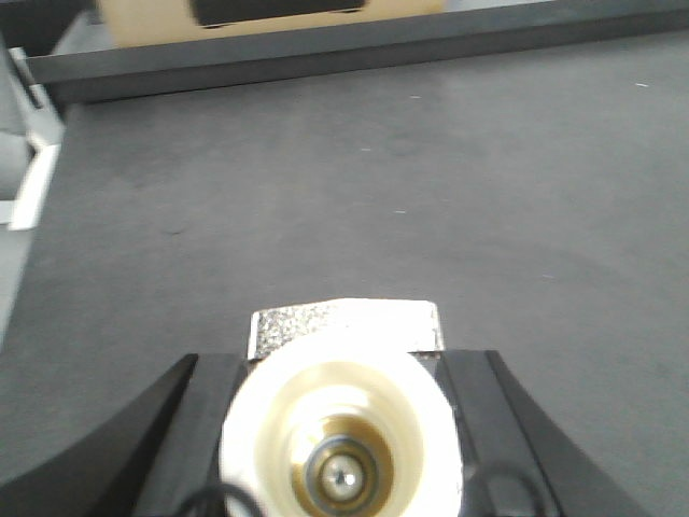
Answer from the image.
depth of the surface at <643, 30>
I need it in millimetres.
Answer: About 796 millimetres.
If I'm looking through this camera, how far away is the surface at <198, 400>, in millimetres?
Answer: About 106 millimetres.
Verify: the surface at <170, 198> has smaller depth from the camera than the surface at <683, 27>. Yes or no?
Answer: Yes.
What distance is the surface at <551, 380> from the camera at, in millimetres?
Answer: About 482 millimetres.
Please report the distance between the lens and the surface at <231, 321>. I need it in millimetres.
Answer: About 535 millimetres.
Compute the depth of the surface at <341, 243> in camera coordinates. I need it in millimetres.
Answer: About 593 millimetres.
